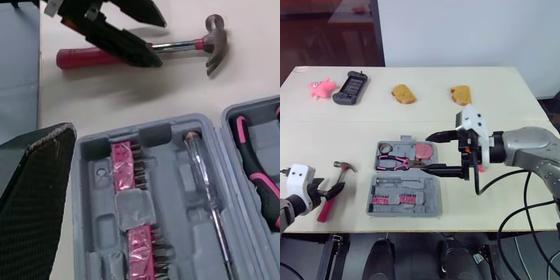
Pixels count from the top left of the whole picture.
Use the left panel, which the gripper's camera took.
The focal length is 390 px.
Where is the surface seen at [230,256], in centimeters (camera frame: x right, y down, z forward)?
(6.2, 7.9, 26.7)

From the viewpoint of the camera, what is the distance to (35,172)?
0.08 m

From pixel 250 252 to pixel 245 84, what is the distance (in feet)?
0.54

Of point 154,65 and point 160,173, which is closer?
point 160,173

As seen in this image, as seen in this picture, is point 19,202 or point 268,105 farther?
point 268,105

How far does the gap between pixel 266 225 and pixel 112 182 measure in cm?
12.4

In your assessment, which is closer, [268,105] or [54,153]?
[54,153]

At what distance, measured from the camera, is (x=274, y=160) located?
30.6cm

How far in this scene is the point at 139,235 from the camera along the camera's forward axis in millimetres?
283

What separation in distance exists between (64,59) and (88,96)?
53 mm

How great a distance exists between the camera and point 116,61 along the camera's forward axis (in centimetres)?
40.5

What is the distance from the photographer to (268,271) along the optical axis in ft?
0.84

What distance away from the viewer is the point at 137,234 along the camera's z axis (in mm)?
283

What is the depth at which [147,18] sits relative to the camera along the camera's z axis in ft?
1.32

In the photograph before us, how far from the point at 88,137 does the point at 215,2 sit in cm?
22.8

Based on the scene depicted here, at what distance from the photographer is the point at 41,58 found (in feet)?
1.42

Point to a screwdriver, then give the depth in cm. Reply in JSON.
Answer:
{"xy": [199, 171], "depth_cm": 31.0}

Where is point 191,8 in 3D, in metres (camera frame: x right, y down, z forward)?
(0.060, -0.153, 0.437)
